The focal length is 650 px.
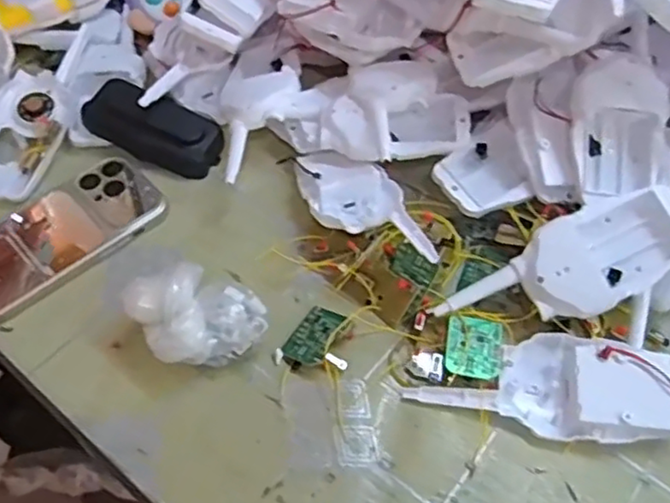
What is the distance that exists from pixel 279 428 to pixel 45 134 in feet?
0.989

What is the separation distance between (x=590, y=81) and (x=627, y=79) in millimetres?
25

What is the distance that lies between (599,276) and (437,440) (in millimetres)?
143

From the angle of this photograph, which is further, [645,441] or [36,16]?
[36,16]

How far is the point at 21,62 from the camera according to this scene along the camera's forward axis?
577 mm

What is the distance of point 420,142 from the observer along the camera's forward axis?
1.562 ft

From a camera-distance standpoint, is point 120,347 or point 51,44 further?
point 51,44

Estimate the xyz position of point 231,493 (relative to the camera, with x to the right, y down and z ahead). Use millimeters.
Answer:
(-60, 138, 374)

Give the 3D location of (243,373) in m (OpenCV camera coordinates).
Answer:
(-0.059, 0.078, 0.418)

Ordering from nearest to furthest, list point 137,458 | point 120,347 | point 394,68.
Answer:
point 137,458
point 120,347
point 394,68

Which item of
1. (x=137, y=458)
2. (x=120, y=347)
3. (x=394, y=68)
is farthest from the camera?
(x=394, y=68)

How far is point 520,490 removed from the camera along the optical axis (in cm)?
37.8

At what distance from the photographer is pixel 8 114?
52.0 centimetres

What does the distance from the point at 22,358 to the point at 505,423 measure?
30.9cm

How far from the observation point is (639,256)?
0.424m

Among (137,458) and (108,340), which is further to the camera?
(108,340)

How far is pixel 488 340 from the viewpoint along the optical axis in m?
0.417

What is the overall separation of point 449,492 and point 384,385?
0.241 ft

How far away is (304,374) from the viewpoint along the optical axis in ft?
1.362

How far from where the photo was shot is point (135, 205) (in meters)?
0.481

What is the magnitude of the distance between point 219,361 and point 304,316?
0.219ft

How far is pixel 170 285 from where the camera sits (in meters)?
0.392

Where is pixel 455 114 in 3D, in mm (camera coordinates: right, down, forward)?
(91, -103, 489)
